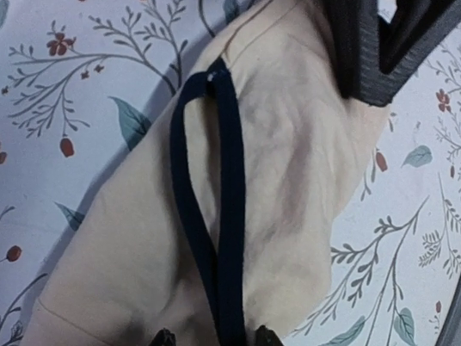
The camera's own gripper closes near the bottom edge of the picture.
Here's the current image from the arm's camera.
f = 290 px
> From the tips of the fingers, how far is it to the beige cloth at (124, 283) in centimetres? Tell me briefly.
Around 3.8 centimeters to the beige cloth at (124, 283).
